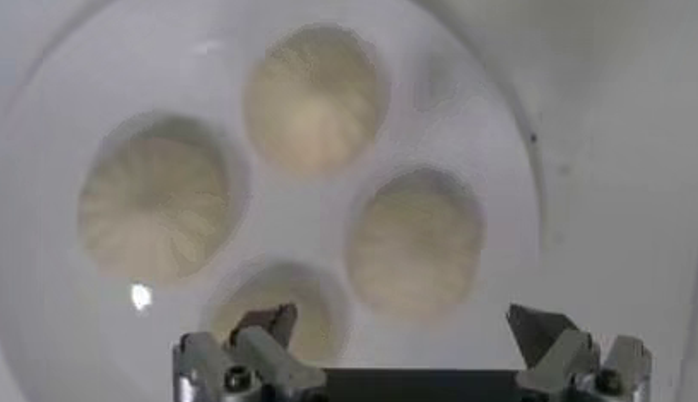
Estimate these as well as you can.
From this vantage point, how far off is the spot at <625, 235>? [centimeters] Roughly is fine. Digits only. 37
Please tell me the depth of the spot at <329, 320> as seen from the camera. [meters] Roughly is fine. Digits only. 0.34
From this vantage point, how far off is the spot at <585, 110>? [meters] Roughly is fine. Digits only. 0.36
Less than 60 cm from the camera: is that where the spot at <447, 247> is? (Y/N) Y.
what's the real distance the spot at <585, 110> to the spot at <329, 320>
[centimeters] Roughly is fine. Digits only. 22
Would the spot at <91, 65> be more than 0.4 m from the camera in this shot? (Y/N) N.
